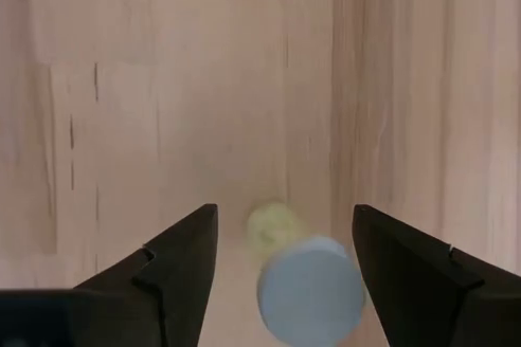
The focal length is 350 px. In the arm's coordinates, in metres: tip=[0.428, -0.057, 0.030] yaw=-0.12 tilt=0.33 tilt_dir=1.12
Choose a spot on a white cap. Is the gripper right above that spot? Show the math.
White cap: at (309, 290)
Where the gripper would land: (292, 216)
Gap right in the image ≈ -0.003 m
Gap up in the image ≈ -0.011 m
Image right, in the arm's axes = (cos(yaw), sin(yaw)) = (cos(-0.12), sin(-0.12)) = (0.993, -0.120)
Image up, in the arm's axes = (-sin(yaw), cos(yaw)) = (0.120, 0.993)
Move = gap right * image right + gap up * image up = -0.003 * (0.993, -0.120) + (-0.011) * (0.120, 0.993) = (-0.004, -0.011) m
Goal = tip + move = (0.428, -0.057) + (-0.004, -0.011) = (0.424, -0.068) m
Distance to move = sqrt((-0.004)^2 + (-0.011)^2) = 0.012 m
Lined up (within 0.02 m)? 0.012 < 0.02, so yes
